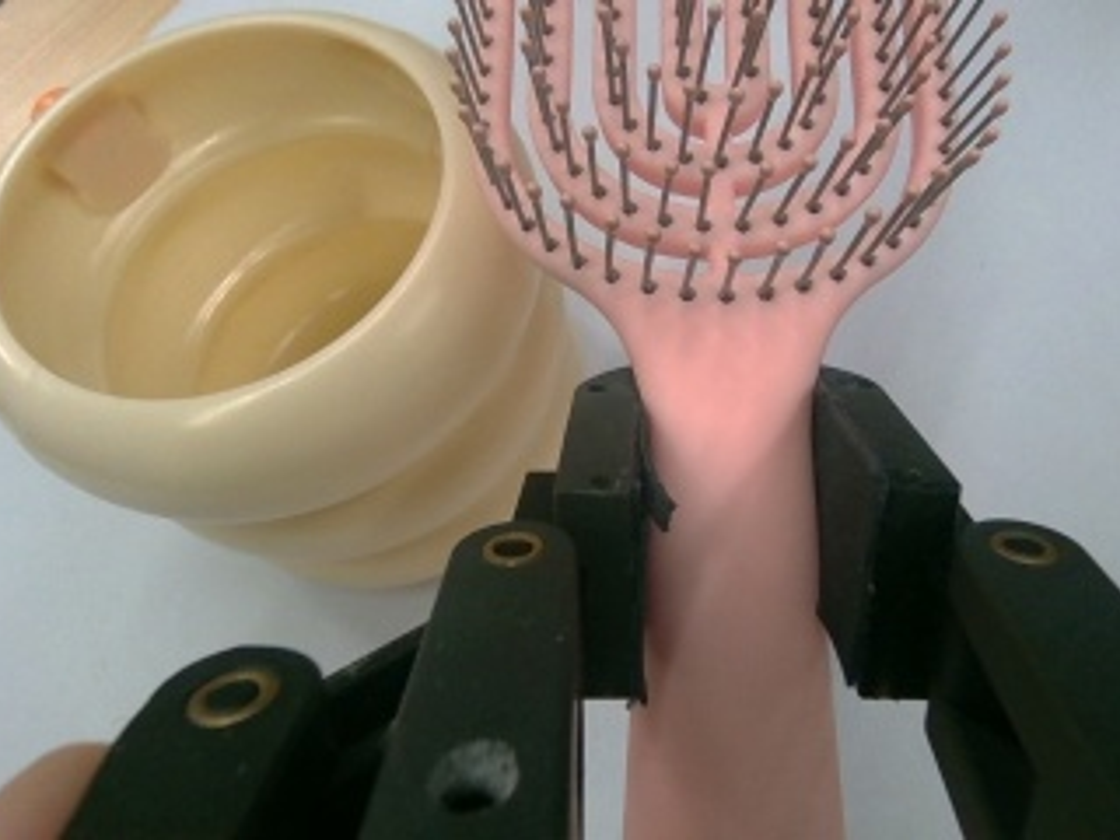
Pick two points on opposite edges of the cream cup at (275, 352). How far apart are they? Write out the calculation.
Real size ≈ 11.9 cm
Edges: (130, 58), (389, 582)
Size in the image = √((389 - 130)² + (582 - 58)²) = 585 px
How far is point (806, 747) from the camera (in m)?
0.10
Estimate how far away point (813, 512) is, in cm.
9.7
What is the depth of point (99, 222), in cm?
14.9
